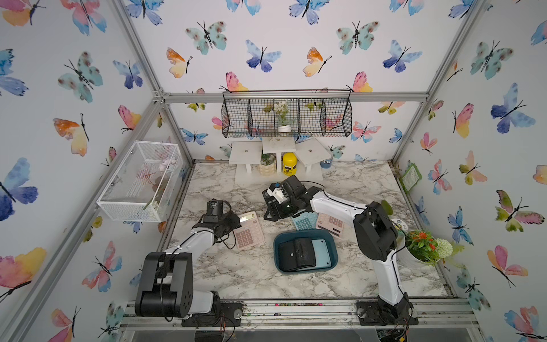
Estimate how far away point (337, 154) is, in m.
1.207
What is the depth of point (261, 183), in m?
1.135
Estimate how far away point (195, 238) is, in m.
0.569
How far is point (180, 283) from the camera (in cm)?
43.3
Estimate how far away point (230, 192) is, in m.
1.094
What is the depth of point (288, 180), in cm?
76.4
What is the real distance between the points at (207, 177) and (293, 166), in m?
0.469
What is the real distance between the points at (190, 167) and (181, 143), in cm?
17.3
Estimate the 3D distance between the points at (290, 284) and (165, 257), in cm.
50.8
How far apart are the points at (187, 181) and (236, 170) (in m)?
0.290
